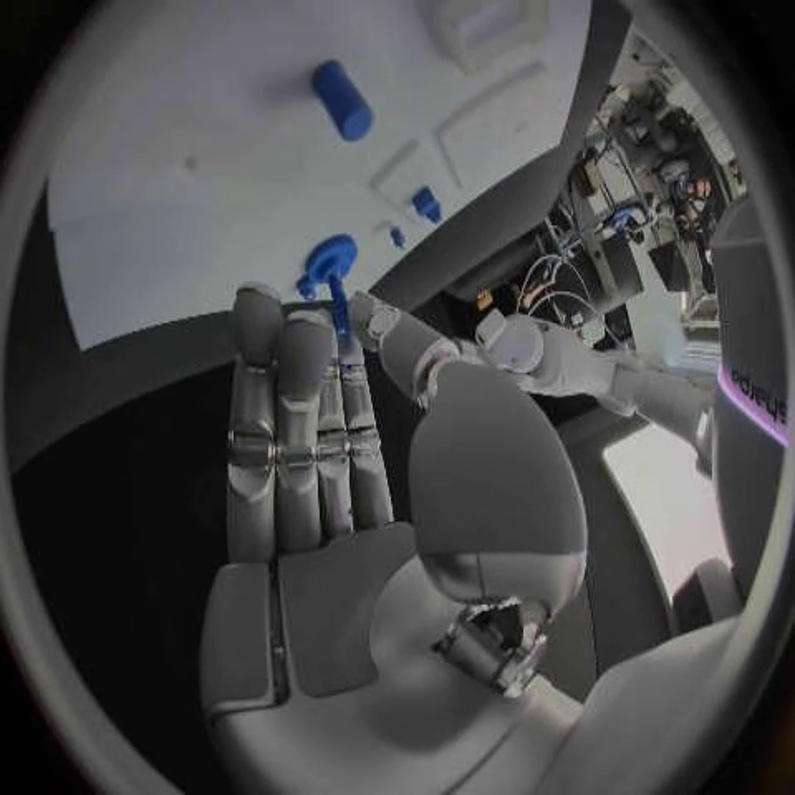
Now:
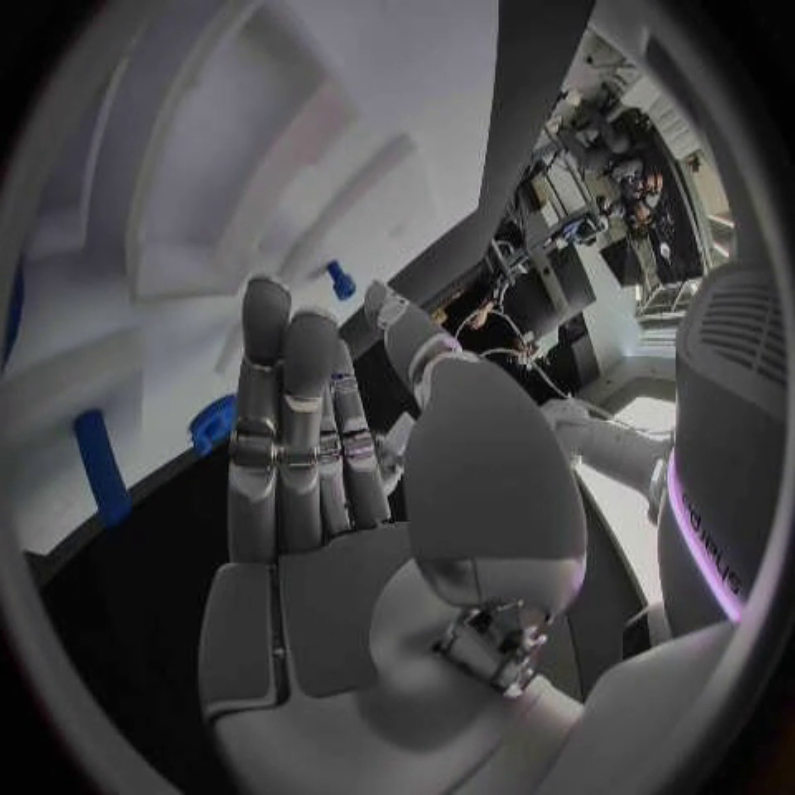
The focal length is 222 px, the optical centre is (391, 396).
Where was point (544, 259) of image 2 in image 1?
[594, 242]
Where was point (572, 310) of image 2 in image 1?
[621, 297]
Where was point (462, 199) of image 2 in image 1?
[552, 129]
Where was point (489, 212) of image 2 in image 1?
[562, 157]
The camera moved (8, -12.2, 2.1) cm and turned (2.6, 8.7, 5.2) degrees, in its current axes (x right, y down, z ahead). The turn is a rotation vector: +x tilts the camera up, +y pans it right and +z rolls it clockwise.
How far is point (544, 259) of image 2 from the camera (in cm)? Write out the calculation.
Same point in image 1: (594, 242)
Lens distortion: too large to triangulate
Depth by eye: about 96.2 cm
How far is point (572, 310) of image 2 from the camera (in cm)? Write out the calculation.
Same point in image 1: (621, 297)
Lens distortion: too large to triangulate
Depth by eye: about 98.9 cm
